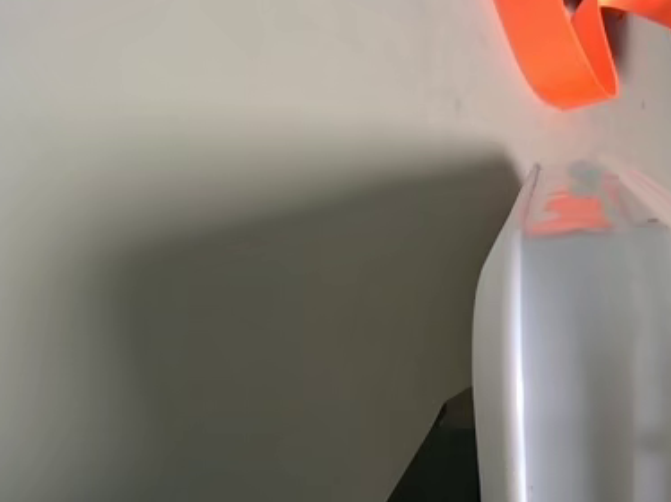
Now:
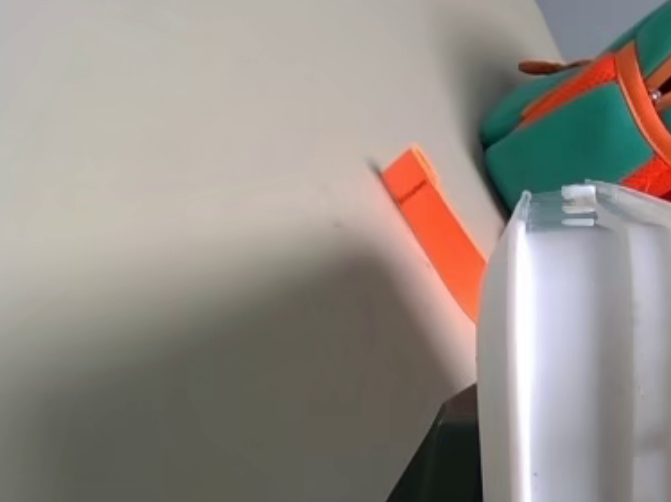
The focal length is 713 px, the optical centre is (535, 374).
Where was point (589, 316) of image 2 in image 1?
moved
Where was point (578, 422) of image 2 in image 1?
moved
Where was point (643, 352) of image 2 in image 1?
moved
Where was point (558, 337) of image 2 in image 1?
moved
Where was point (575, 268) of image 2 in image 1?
moved
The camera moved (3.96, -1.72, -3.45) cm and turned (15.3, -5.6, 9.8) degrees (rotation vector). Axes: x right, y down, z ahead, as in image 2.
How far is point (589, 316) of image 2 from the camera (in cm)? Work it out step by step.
Match in image 1: it moved, so can't triangulate
Depth ≈ 7.8 cm
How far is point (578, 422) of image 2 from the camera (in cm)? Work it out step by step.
Match in image 1: it moved, so can't triangulate
Depth ≈ 7.8 cm
